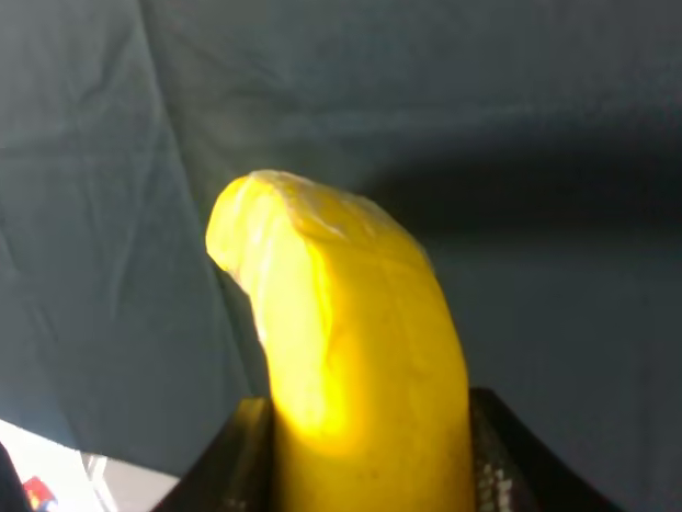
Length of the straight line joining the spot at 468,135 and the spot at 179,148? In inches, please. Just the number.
6
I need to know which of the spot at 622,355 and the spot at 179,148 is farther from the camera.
spot at 179,148
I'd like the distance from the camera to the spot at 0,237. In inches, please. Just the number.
18
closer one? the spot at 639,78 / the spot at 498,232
spot at 639,78
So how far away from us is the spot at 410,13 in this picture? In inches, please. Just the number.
9
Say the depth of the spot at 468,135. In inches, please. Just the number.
9
